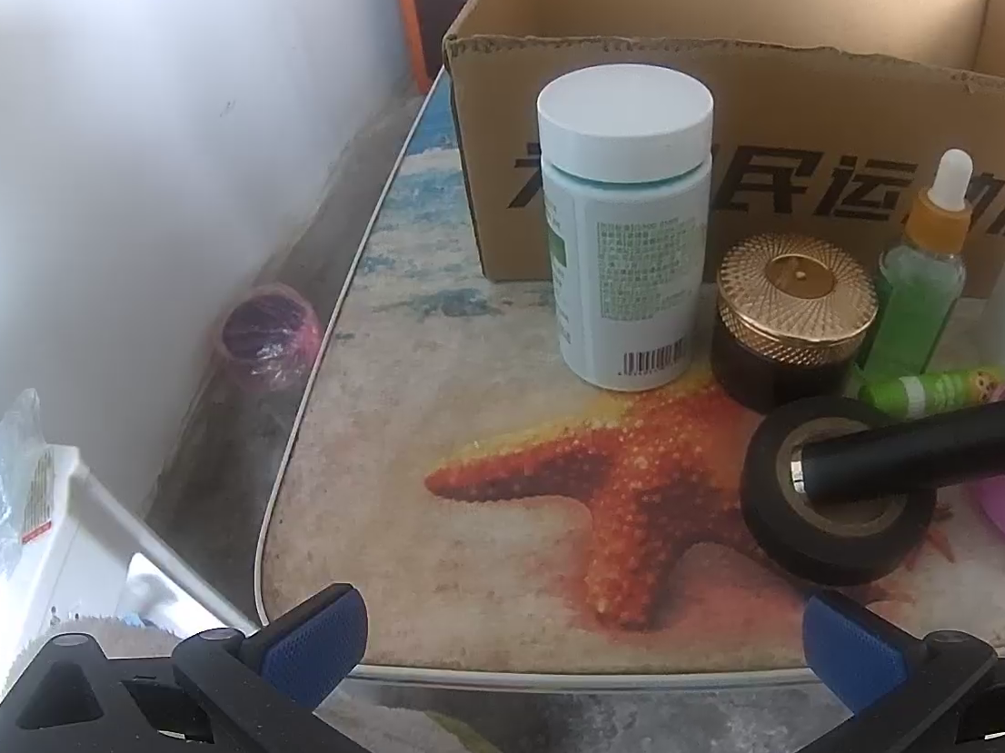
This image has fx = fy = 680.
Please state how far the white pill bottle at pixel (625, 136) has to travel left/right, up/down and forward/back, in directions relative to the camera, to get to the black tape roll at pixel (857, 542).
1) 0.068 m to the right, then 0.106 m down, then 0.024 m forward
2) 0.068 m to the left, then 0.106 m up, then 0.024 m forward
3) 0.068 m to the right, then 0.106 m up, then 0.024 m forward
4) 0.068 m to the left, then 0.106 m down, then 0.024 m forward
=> 1
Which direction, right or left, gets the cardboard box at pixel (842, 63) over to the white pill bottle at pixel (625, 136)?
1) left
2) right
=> 1
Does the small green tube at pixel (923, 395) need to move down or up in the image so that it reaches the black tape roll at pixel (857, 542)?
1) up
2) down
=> 2
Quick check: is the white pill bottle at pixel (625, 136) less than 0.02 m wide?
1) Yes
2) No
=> 2
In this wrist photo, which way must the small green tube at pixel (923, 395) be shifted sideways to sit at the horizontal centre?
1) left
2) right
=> 1
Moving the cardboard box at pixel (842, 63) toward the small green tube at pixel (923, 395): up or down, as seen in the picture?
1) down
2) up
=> 1
